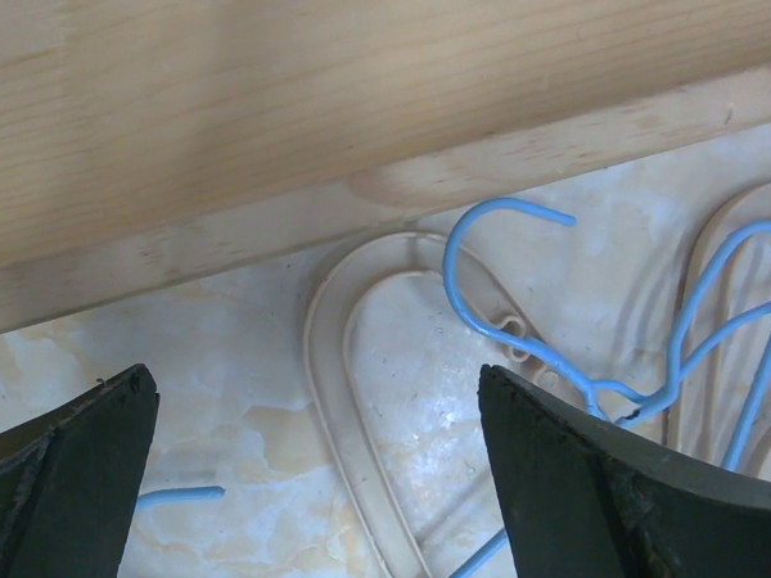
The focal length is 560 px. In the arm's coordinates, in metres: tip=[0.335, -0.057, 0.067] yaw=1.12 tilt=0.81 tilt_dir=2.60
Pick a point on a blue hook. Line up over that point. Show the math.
Blue hook: pixel (451, 267)
Going straight down, the gripper lands at: (302, 353)
Error right in the picture: about 0.048 m
Error up in the picture: about 0.031 m
Picture right, in the arm's axes = (cos(yaw), sin(yaw)) = (cos(1.12), sin(1.12)) = (0.436, 0.900)
Picture up, in the arm's axes = (-sin(yaw), cos(yaw)) = (-0.900, 0.436)
Move = error right * picture right + error up * picture up = 0.048 * (0.436, 0.900) + 0.031 * (-0.900, 0.436) = (-0.007, 0.057) m
Goal = tip + move = (0.335, -0.057) + (-0.007, 0.057) = (0.328, 0.000) m
Length of the move = sqrt((-0.007)^2 + 0.057^2) = 0.057 m
Lined up before the move (within 0.02 m)? 0.057 >= 0.02, so no
